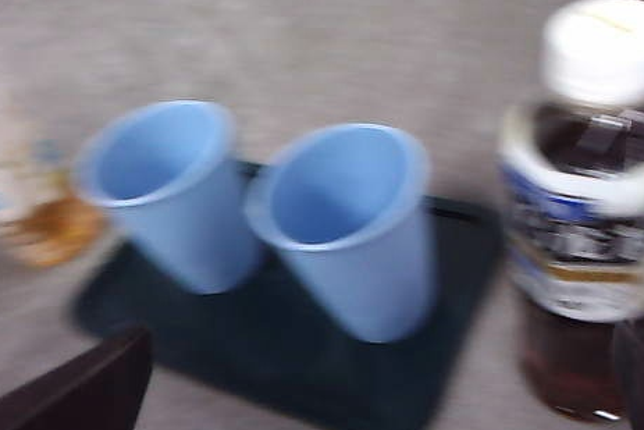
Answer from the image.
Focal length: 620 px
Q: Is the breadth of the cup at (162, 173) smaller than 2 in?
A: no
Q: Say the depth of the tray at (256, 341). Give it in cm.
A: 38.0 cm
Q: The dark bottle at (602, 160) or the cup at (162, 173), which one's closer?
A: the dark bottle
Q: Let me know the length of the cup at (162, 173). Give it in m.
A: 0.116 m
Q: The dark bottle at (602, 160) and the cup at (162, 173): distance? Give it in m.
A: 0.291 m
